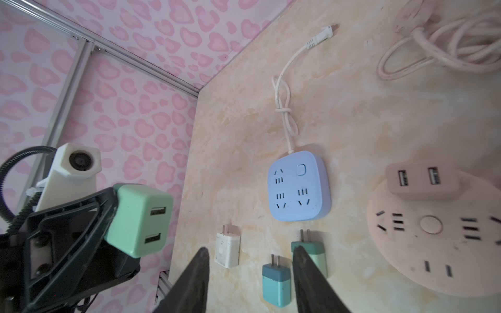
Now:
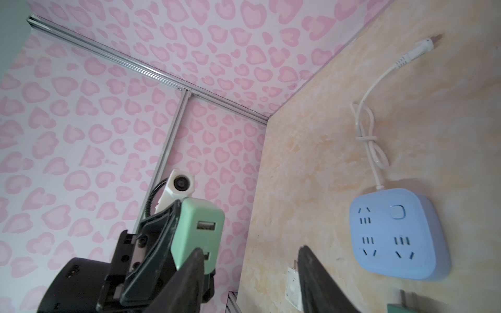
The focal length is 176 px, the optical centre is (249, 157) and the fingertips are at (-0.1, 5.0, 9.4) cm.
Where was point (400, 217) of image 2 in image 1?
[303, 173]
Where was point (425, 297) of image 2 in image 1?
[315, 231]
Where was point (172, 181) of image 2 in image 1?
[67, 159]
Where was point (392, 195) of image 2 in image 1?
[299, 156]
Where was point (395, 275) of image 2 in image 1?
[297, 219]
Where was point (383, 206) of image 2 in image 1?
[292, 166]
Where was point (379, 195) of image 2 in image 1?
[290, 158]
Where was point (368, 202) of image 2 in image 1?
[282, 164]
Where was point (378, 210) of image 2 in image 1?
[288, 170]
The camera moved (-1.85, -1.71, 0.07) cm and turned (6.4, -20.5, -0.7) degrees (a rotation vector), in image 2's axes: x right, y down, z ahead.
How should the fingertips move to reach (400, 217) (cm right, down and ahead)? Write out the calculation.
Same point in image 1: (303, 173)
Lens distortion: small, but non-square pixels can throw off triangulation
Estimated depth ≈ 21.3 cm
Right of the camera ≈ 18.5 cm
Down from the camera ≈ 6.8 cm
Offset = (right, down, depth) − fingertips = (18.5, 6.8, 21.3) − (-0.1, 5.0, 9.4) = (18.6, 1.8, 11.9) cm
Would the fingertips close on that exact spot? no
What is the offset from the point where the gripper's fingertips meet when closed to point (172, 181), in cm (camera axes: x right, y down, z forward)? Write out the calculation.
Same point in image 1: (67, 159)
Lens distortion: small, but non-square pixels can throw off triangulation
Estimated depth ≈ 23.6 cm
Right of the camera = (x − centre x) × depth / focal length = (172 − 249) × 23.6 / 176 = -10.3 cm
Down from the camera = (y − centre y) × depth / focal length = (181 − 157) × 23.6 / 176 = 3.2 cm
Offset = (right, down, depth) − fingertips = (-10.3, 3.2, 23.6) − (-0.1, 5.0, 9.4) = (-10.2, -1.8, 14.2) cm
Would the fingertips close on that exact spot? no
